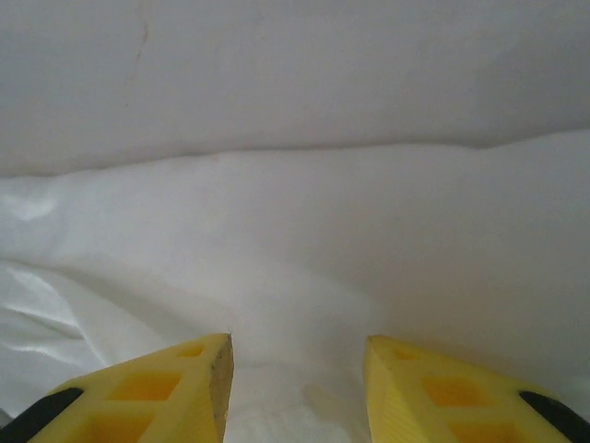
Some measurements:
The arm brings its fingertips to the shirt located at column 323, row 248 by translating the gripper 0.01 m to the right, 0.01 m up and 0.03 m forward.
